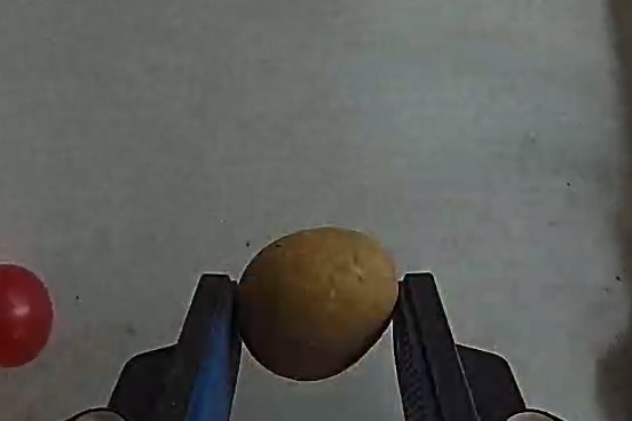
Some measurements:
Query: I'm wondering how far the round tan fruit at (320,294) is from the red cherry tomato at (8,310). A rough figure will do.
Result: Roughly 7 cm
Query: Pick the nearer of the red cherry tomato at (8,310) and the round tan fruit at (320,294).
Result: The round tan fruit
